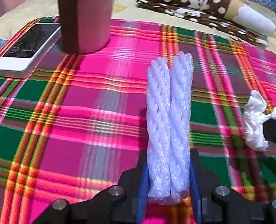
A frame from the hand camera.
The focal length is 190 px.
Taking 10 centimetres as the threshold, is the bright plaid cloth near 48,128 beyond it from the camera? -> Yes
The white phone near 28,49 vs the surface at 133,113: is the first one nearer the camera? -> No
